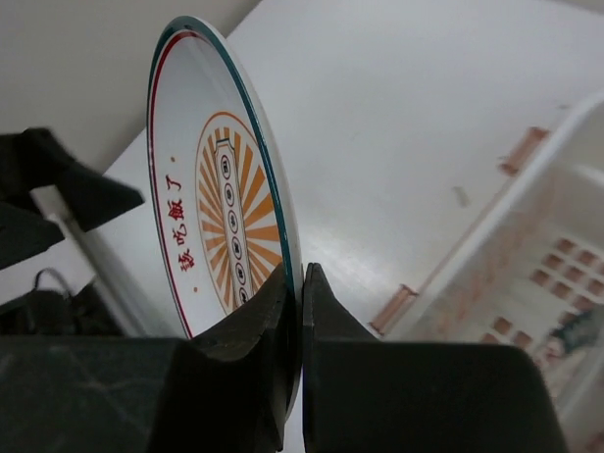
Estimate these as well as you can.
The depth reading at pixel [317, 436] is 3 cm.
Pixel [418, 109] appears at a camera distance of 53 cm.
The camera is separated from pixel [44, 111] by 62 cm.
